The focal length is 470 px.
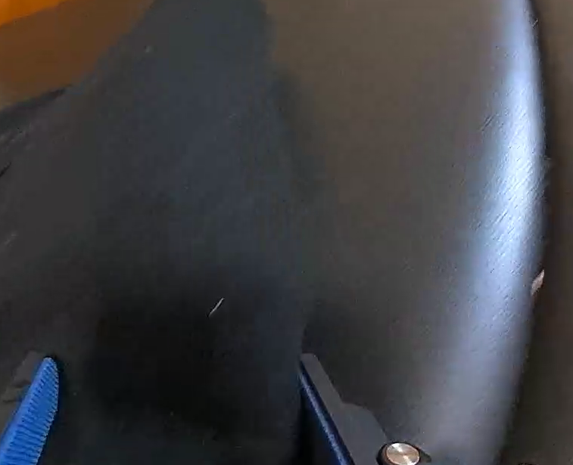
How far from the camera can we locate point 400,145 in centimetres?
18.8

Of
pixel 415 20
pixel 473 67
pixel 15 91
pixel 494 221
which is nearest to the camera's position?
pixel 494 221

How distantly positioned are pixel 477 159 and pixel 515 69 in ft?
0.24

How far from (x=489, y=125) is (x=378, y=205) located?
66 mm

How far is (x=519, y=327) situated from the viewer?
0.13 m

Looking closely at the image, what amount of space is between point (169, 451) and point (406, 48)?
0.717 feet

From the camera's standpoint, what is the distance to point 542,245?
0.14 m

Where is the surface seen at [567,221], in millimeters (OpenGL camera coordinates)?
(103, 4, -147)

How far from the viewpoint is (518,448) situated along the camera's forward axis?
0.355 feet

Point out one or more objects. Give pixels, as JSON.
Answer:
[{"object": "dark sweater", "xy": [169, 192]}]

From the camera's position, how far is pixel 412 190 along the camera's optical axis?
172 mm

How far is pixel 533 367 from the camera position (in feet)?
0.40

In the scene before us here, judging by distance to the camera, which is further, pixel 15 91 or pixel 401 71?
pixel 15 91

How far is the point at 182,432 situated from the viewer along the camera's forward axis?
0.12 meters

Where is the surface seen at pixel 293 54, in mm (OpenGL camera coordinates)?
(7, 100, -252)

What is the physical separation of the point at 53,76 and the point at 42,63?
0.05 metres

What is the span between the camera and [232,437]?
112 mm

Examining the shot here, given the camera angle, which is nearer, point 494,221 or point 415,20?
point 494,221
